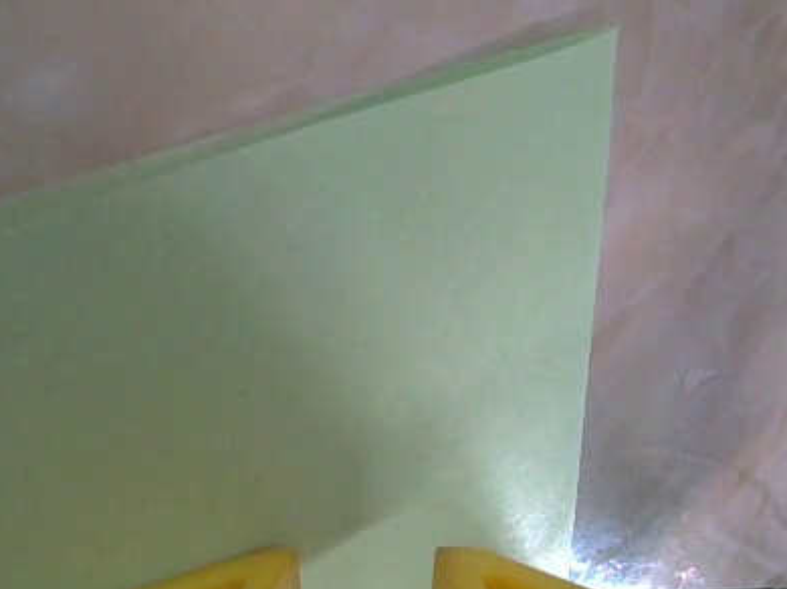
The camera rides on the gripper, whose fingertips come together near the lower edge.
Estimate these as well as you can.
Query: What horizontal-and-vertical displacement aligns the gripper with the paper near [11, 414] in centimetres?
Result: 2.8 centimeters to the left and 3.6 centimeters up.
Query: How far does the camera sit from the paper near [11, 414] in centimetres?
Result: Roughly 6.3 centimeters.
